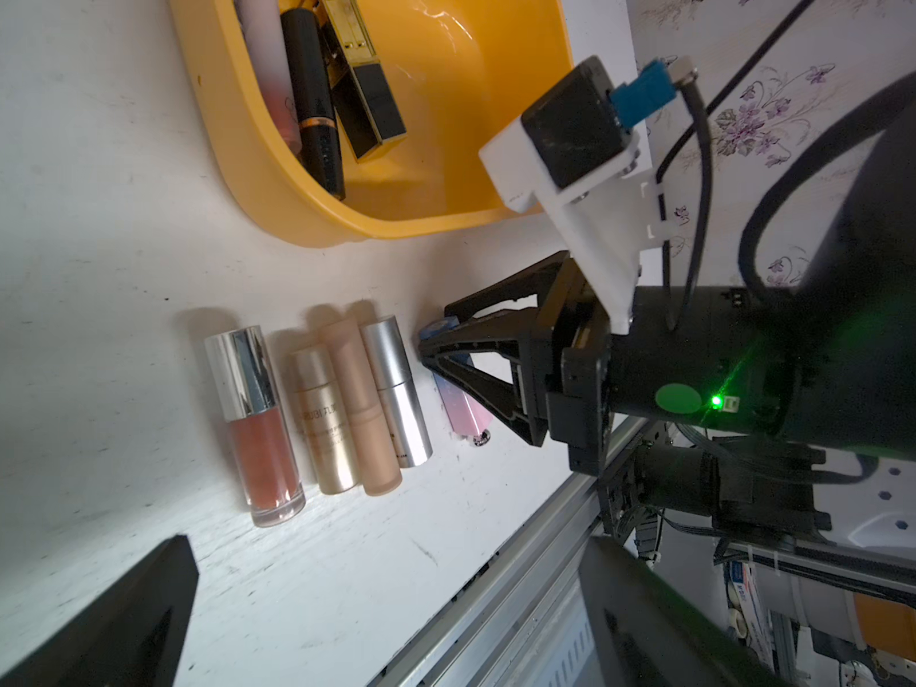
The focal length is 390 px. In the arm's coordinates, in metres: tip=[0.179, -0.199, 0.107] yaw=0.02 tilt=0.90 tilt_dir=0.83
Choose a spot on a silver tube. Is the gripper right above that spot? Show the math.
Silver tube: at (397, 393)
Where the gripper would land: (270, 495)
Gap right in the picture ≈ 0.064 m
Gap up in the picture ≈ 0.038 m
Picture right, in the arm's axes = (cos(yaw), sin(yaw)) = (cos(0.02), sin(0.02)) = (1.000, 0.020)
Picture up, in the arm's axes = (-sin(yaw), cos(yaw)) = (-0.020, 1.000)
Move = gap right · picture right + gap up · picture up = 0.064 · (1.000, 0.020) + 0.038 · (-0.020, 1.000) = (0.063, 0.039) m
Target = tip + move = (0.179, -0.199) + (0.063, 0.039) = (0.242, -0.160) m
Length of the move = √(0.063² + 0.039²) = 0.074 m
Lined up (within 0.02 m)? 0.074 ≥ 0.02, so no
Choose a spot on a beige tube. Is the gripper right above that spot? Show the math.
Beige tube: at (363, 411)
Where the gripper would land: (270, 495)
Gap right in the picture ≈ 0.045 m
Gap up in the picture ≈ 0.029 m
Picture right, in the arm's axes = (cos(yaw), sin(yaw)) = (cos(0.02), sin(0.02)) = (1.000, 0.020)
Picture up, in the arm's axes = (-sin(yaw), cos(yaw)) = (-0.020, 1.000)
Move = gap right · picture right + gap up · picture up = 0.045 · (1.000, 0.020) + 0.029 · (-0.020, 1.000) = (0.044, 0.030) m
Target = tip + move = (0.179, -0.199) + (0.044, 0.030) = (0.223, -0.169) m
Length of the move = √(0.044² + 0.030²) = 0.053 m
Lined up (within 0.02 m)? 0.053 ≥ 0.02, so no
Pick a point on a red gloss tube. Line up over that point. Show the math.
Red gloss tube: at (260, 427)
Where the gripper would land: (270, 495)
Gap right in the picture ≈ -0.005 m
Gap up in the picture ≈ 0.025 m
Picture right, in the arm's axes = (cos(yaw), sin(yaw)) = (cos(0.02), sin(0.02)) = (1.000, 0.020)
Picture up, in the arm's axes = (-sin(yaw), cos(yaw)) = (-0.020, 1.000)
Move = gap right · picture right + gap up · picture up = -0.005 · (1.000, 0.020) + 0.025 · (-0.020, 1.000) = (-0.005, 0.025) m
Target = tip + move = (0.179, -0.199) + (-0.005, 0.025) = (0.174, -0.174) m
Length of the move = √((-0.005)² + 0.025²) = 0.025 m
Lined up before moving (within 0.02 m)? 0.025 ≥ 0.02, so no
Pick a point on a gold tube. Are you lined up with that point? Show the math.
Gold tube: at (323, 427)
Where the gripper would land: (270, 495)
Gap right in the picture ≈ 0.024 m
Gap up in the picture ≈ 0.024 m
Picture right, in the arm's axes = (cos(yaw), sin(yaw)) = (cos(0.02), sin(0.02)) = (1.000, 0.020)
Picture up, in the arm's axes = (-sin(yaw), cos(yaw)) = (-0.020, 1.000)
Move = gap right · picture right + gap up · picture up = 0.024 · (1.000, 0.020) + 0.024 · (-0.020, 1.000) = (0.024, 0.024) m
Target = tip + move = (0.179, -0.199) + (0.024, 0.024) = (0.203, -0.175) m
Length of the move = √(0.024² + 0.024²) = 0.034 m
Lined up (within 0.02 m)? 0.034 ≥ 0.02, so no
